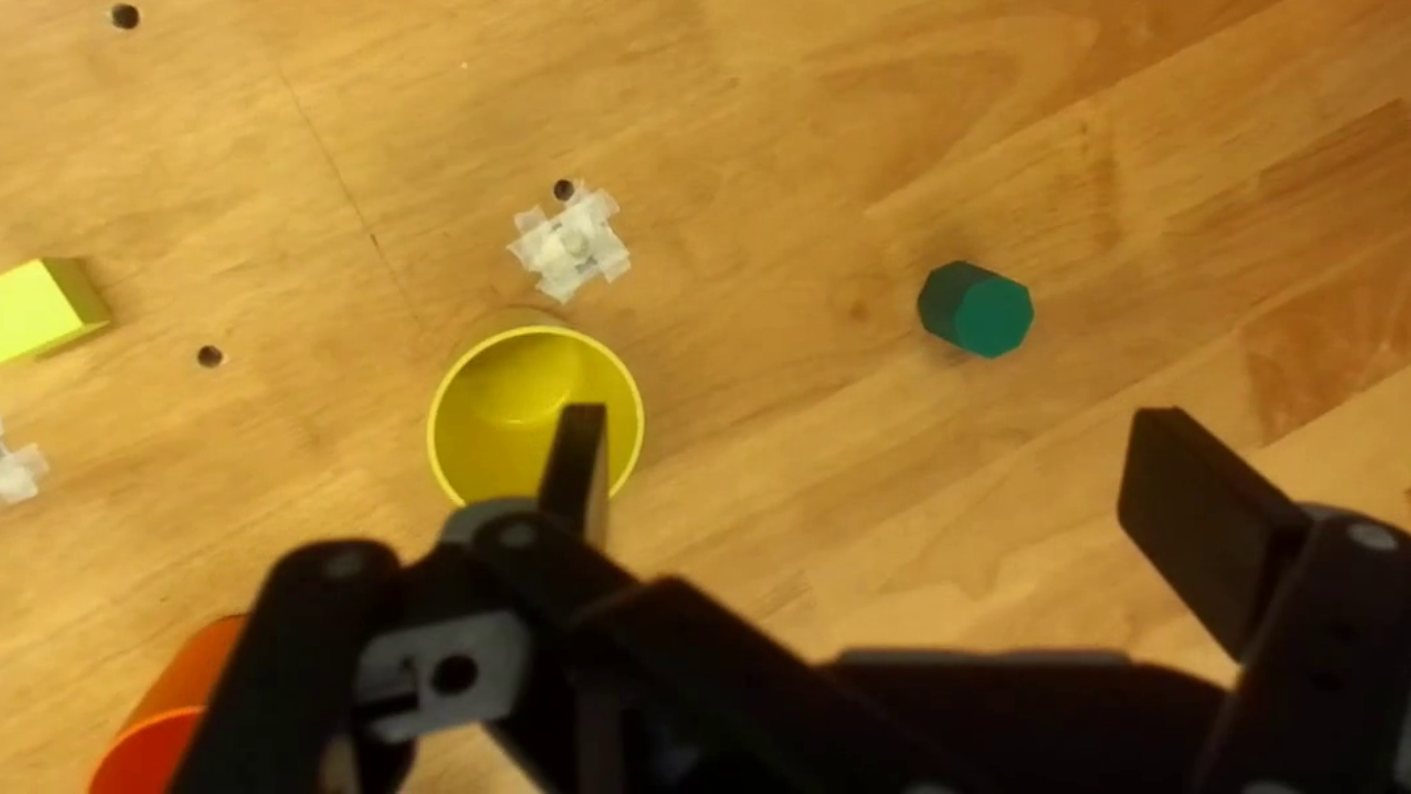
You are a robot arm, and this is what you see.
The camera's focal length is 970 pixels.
Which border of the image, right or left, is nearer to the green block at (973, 302)?
=> Right
If the green block at (973, 302) slid steadily leftward across the picture while the yellow cup at (528, 368) stayed put, would their side-to-side gap shrink at first?
=> Yes
